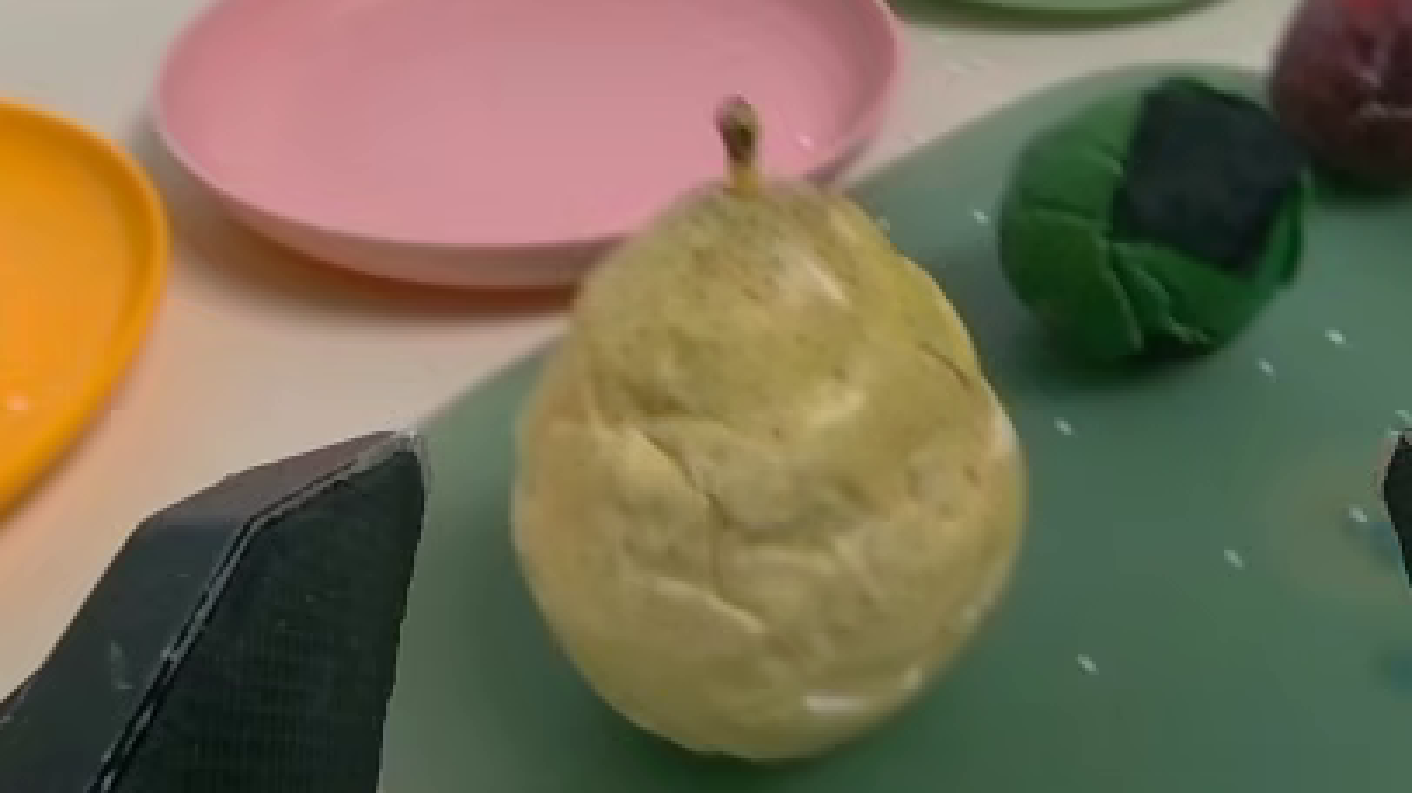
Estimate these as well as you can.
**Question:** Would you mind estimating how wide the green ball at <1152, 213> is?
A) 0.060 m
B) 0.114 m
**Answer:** A) 0.060 m

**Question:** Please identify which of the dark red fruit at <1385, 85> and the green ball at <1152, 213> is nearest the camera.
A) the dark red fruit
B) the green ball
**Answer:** B) the green ball

